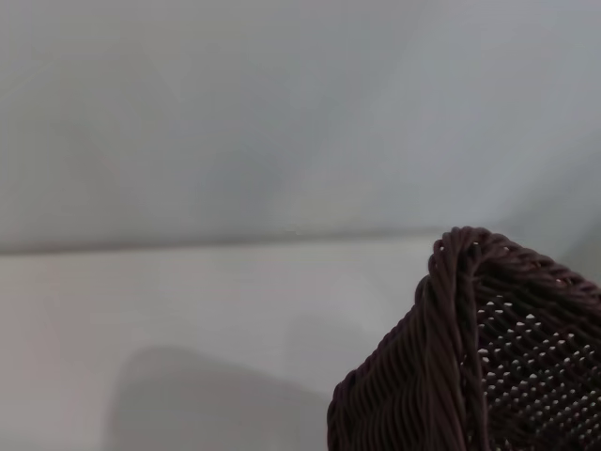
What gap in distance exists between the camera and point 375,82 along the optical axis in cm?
40.7

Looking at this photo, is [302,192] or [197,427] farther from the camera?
[302,192]

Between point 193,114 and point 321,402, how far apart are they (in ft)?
0.728

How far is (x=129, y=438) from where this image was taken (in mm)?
313

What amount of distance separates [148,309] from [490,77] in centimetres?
32.5

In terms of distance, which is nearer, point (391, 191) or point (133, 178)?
point (133, 178)

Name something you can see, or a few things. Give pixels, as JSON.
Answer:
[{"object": "basket", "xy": [460, 357]}]

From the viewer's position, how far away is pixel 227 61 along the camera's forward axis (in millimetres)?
329

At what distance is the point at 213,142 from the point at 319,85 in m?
0.080

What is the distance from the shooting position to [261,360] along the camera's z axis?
1.343 feet

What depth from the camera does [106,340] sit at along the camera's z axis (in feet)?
1.139

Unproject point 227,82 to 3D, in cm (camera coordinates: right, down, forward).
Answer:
(-4.0, -8.7, 34.1)

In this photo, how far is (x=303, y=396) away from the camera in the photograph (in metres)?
0.409

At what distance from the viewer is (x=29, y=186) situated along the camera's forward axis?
0.331m

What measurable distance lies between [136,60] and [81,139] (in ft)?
0.189

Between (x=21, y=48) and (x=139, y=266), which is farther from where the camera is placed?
(x=139, y=266)

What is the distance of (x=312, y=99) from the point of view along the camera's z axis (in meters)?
0.389

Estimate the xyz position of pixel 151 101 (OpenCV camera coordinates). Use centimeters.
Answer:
(-8.1, -7.1, 32.6)
